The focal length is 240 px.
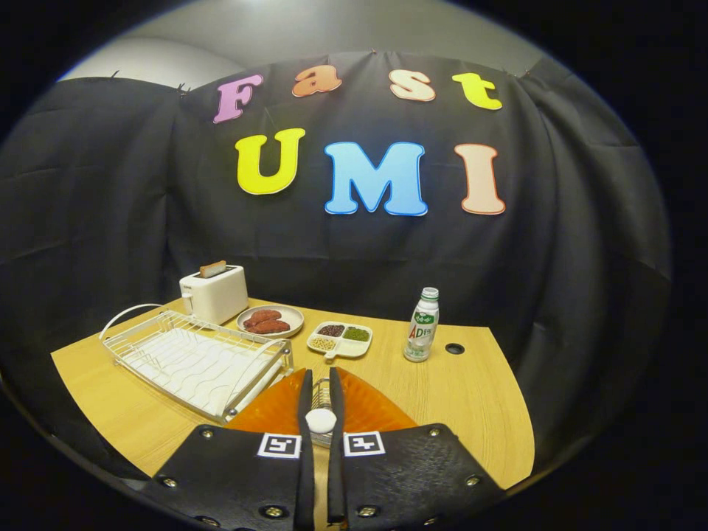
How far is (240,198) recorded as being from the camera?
32.45 inches

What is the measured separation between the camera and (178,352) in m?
0.412

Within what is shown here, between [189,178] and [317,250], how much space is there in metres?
0.713

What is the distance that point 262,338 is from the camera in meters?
0.457

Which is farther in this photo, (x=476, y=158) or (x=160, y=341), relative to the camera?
(x=476, y=158)

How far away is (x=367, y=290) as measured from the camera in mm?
831

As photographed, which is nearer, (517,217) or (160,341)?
(160,341)

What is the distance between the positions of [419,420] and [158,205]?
128.2 cm

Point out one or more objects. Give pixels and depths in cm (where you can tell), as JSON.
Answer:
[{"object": "divided dish", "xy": [340, 340], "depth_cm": 57.0}, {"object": "white spoon", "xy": [321, 420]}, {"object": "orange plate", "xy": [372, 405]}, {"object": "dish rack", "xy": [200, 357], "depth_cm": 41.8}]

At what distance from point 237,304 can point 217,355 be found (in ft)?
0.919

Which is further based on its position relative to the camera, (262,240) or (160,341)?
(262,240)

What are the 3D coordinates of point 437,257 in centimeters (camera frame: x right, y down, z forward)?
(28.0, -3.4, 77.2)

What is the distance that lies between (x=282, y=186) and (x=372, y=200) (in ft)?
1.052

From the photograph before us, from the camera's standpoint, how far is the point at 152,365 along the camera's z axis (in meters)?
0.338

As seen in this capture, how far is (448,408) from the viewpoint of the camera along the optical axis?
1.118 feet

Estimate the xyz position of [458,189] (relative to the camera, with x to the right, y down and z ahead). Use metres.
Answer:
(0.351, -0.286, 0.713)

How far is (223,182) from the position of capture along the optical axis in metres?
0.820

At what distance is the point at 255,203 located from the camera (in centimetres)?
82.0
